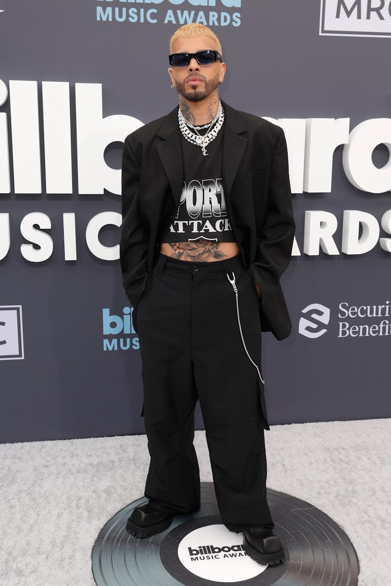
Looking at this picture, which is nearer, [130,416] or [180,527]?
[180,527]

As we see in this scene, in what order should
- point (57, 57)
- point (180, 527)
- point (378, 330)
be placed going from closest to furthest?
point (180, 527), point (57, 57), point (378, 330)

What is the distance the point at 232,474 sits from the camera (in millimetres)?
2020

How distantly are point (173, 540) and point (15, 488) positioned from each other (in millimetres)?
833

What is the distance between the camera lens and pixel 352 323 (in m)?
3.13

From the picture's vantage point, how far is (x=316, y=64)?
2826 mm

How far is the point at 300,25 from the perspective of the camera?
109 inches

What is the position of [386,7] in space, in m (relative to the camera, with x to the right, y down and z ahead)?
(0.98, -1.47, 2.81)

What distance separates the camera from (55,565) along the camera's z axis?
79.5 inches

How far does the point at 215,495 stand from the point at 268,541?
46 cm

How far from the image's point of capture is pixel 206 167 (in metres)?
1.91

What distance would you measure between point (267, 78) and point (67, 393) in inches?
77.6

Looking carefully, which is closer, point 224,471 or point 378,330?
point 224,471

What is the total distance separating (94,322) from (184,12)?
1.63m

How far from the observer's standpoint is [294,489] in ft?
8.25

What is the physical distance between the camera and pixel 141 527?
7.17 ft

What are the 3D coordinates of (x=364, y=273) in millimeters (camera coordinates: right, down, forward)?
(952, -108, 3086)

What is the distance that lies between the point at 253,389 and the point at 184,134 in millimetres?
962

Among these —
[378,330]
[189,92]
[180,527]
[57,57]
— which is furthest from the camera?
[378,330]

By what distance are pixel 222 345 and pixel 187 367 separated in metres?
0.16

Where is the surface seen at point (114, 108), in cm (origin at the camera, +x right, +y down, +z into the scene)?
(-41, -92, 274)

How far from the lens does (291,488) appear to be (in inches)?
99.2
